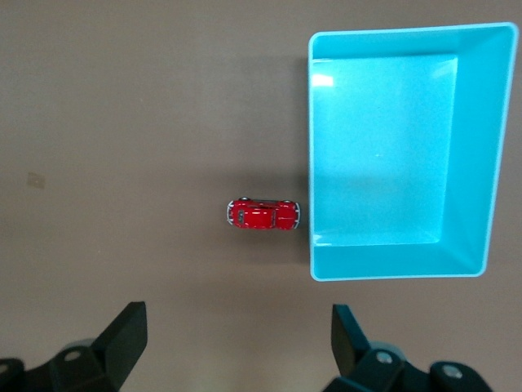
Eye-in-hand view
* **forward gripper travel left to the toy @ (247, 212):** 321 mm
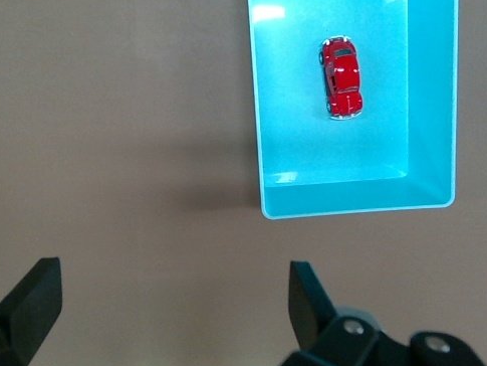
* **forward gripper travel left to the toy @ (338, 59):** 368 mm
